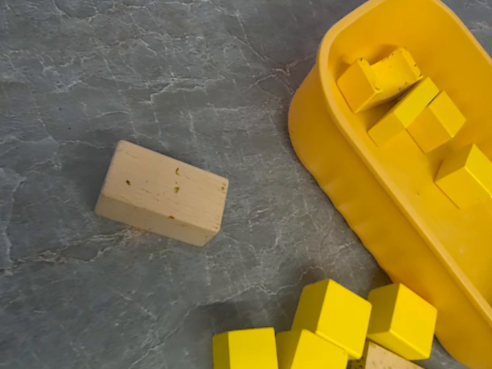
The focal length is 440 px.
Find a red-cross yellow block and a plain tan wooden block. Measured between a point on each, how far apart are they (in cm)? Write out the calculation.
Red-cross yellow block: pixel (246, 365), depth ≈ 20.7 cm
Plain tan wooden block: pixel (160, 194), depth ≈ 21.4 cm
Difference in the image plane ≈ 8.6 cm
Depth difference = 21.4 - 20.7 = 0.7 cm
Total distance = √(difference in the image plane² + depth difference²) = √(8.6² + 0.7²) = 8.6 cm
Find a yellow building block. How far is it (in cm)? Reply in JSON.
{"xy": [402, 313], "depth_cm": 25.2}
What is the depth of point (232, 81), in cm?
29.6
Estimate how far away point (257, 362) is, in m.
0.210
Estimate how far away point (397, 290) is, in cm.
25.8
